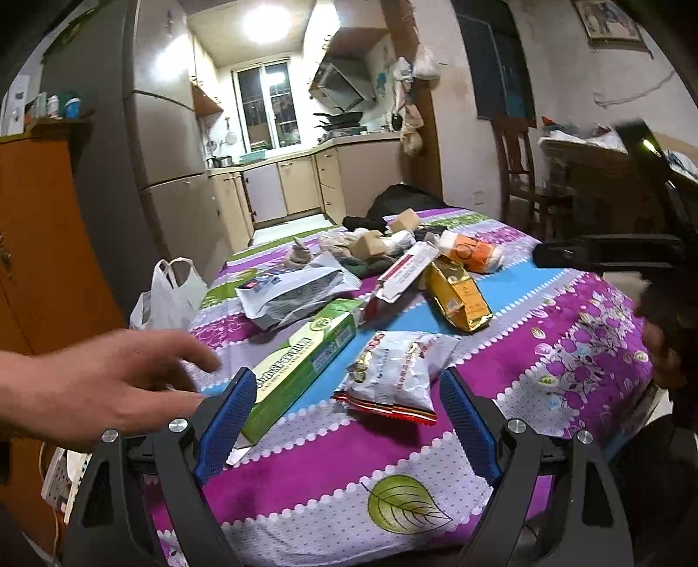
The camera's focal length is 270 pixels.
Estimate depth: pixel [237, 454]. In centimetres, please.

Roughly 16.0 centimetres.

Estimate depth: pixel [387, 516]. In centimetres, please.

Roughly 11.4 centimetres.

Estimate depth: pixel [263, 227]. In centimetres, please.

Roughly 306.3 centimetres.

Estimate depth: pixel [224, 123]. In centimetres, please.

Roughly 266.4 centimetres.

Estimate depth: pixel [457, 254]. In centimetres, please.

Roughly 33.0 centimetres.

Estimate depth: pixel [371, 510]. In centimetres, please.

Roughly 11.9 centimetres.

